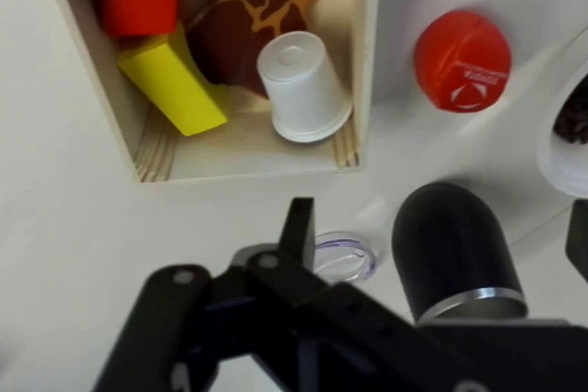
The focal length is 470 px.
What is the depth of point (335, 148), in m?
0.282
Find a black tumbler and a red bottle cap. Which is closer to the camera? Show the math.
Black tumbler: pixel (452, 257), depth ≈ 33.1 cm
Red bottle cap: pixel (463, 50), depth ≈ 25.5 cm
Depths: 25.5 < 33.1
Closer to the camera: red bottle cap
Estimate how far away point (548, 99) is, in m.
0.288
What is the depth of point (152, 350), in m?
0.085
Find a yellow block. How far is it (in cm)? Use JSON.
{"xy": [156, 63], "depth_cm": 24.0}
